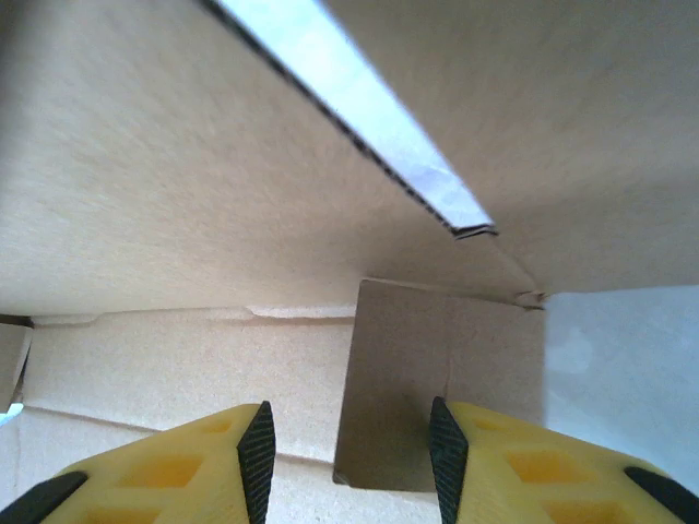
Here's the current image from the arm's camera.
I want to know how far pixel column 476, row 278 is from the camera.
103 mm.
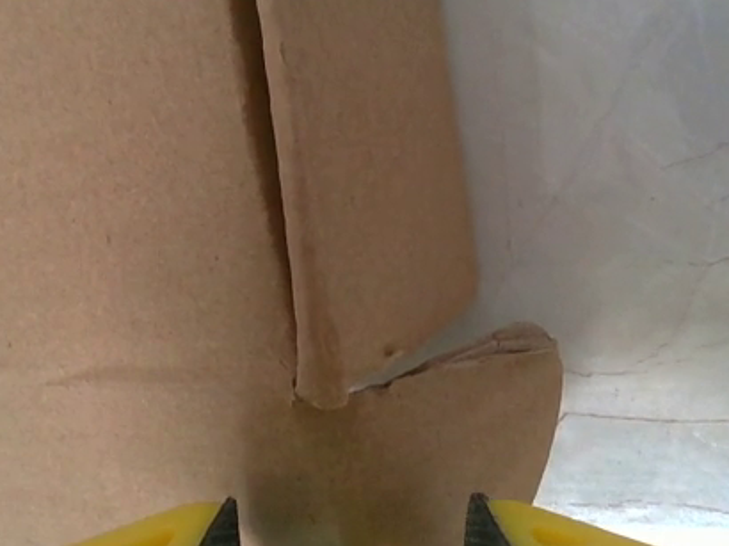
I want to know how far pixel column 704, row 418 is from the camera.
113 mm.
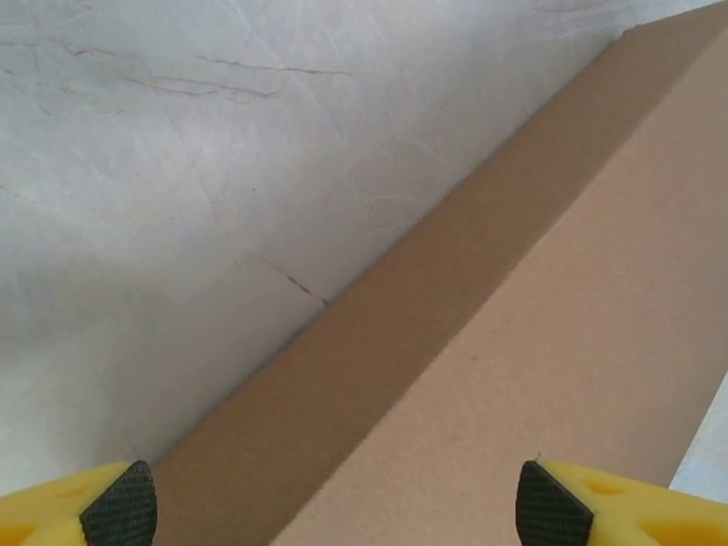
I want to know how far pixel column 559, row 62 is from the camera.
221 mm.
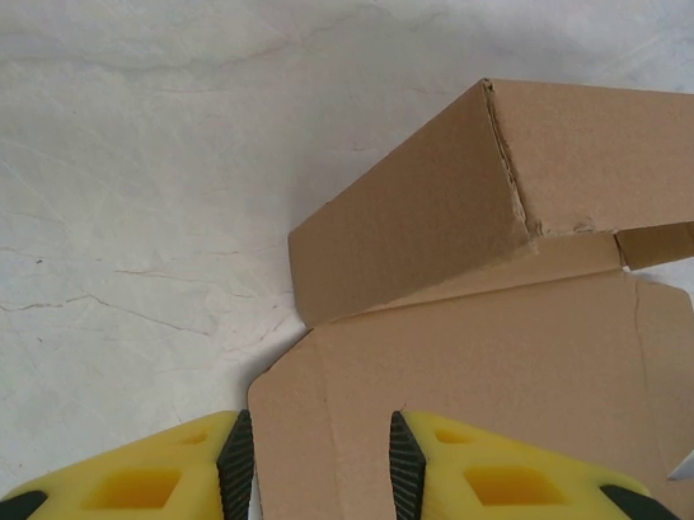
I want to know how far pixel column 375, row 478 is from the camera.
279 mm.
